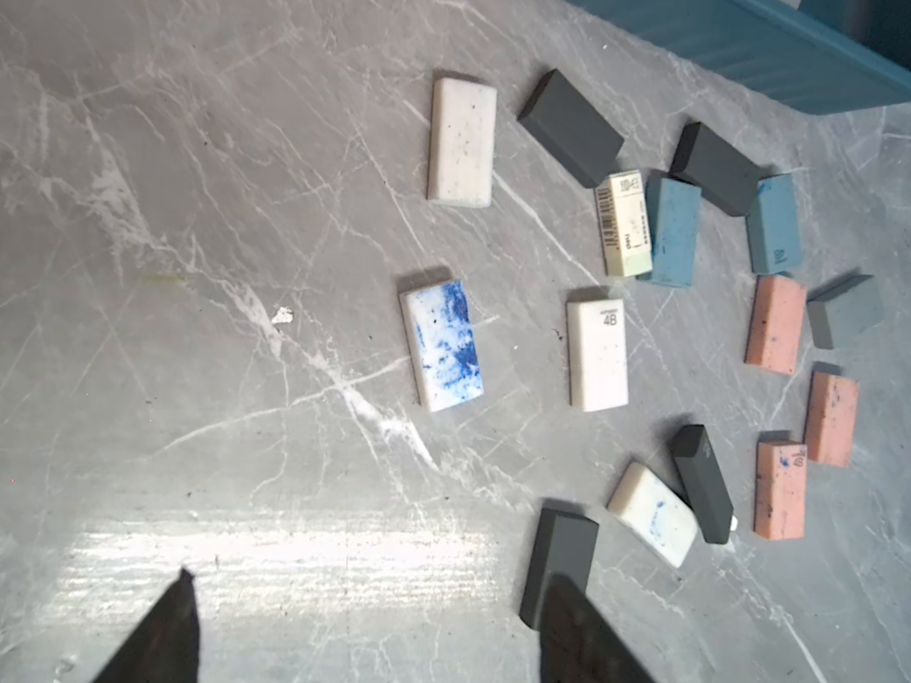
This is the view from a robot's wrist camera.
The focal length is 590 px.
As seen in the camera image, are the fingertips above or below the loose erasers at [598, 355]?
Below
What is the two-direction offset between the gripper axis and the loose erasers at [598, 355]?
Right 9.6 centimetres and down 5.4 centimetres
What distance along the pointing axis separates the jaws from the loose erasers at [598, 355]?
14.8 centimetres
